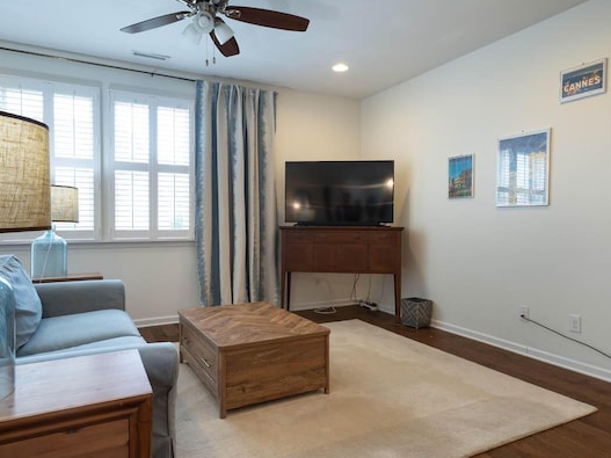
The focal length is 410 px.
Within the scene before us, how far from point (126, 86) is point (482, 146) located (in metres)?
3.48

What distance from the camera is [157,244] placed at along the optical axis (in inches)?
166

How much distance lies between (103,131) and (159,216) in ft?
3.17

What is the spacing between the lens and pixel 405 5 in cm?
291

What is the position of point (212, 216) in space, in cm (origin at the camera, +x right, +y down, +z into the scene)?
(-100, -14, 439)

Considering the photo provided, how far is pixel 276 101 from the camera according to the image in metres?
4.77

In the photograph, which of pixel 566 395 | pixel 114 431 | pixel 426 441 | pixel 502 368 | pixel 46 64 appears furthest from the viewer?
pixel 46 64

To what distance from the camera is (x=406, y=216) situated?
4.61 m

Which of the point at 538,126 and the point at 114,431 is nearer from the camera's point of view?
the point at 114,431

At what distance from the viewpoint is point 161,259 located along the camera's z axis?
13.9ft

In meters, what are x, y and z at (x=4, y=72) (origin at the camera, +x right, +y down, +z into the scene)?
(-2.65, -1.38, 3.59)

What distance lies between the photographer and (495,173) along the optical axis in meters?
3.56

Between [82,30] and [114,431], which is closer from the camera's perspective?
[114,431]

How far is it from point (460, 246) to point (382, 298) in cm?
139

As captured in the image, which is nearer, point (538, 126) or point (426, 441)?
point (426, 441)

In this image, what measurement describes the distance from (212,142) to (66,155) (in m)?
1.38

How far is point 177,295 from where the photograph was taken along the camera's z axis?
431cm

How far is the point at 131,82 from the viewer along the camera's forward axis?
410 centimetres

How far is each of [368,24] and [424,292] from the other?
2.65 meters

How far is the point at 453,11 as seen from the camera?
2.99m

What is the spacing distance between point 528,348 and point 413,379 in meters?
1.21

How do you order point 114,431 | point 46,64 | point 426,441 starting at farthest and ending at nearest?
1. point 46,64
2. point 426,441
3. point 114,431

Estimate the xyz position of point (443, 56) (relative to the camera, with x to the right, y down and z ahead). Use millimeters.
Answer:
(1309, -1638, 3853)
